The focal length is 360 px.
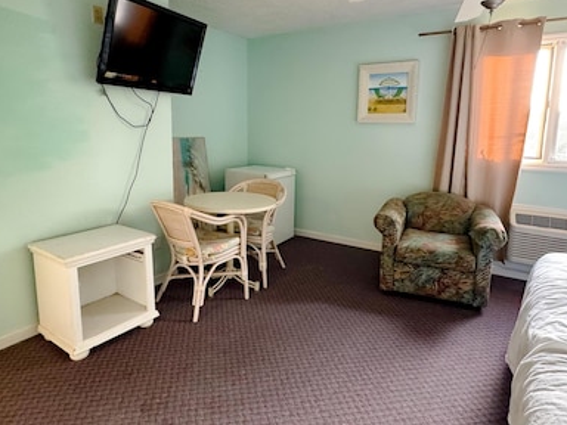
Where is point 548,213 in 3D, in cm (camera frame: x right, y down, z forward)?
(225, -2, 317)

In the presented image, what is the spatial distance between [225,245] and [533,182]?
9.05ft

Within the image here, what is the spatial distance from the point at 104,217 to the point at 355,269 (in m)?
2.29

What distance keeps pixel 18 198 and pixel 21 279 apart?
509 mm

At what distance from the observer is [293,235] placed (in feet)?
15.0

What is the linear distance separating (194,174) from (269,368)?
88.0 inches

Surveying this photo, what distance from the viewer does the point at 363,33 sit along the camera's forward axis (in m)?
3.70

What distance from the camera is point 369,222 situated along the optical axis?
13.5ft

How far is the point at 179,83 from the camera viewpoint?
2754 millimetres

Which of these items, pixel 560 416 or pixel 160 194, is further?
pixel 160 194

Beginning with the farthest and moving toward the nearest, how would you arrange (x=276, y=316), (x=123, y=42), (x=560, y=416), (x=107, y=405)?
(x=276, y=316)
(x=123, y=42)
(x=107, y=405)
(x=560, y=416)

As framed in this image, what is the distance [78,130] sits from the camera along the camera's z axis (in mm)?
2378

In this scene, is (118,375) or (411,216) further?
(411,216)

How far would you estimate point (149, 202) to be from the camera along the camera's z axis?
278 cm

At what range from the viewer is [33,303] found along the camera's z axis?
236 centimetres

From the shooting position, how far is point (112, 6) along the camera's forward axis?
2.06 m

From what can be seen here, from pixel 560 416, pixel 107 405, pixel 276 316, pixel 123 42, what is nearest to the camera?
pixel 560 416

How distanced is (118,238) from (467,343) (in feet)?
7.79

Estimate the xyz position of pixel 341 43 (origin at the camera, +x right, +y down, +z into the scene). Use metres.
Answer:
(0.63, -1.87, 3.84)

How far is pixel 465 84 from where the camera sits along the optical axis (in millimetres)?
3223

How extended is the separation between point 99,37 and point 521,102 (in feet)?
11.1

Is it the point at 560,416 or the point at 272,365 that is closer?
the point at 560,416

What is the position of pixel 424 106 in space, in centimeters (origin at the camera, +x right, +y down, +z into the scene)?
(139, -107, 356)
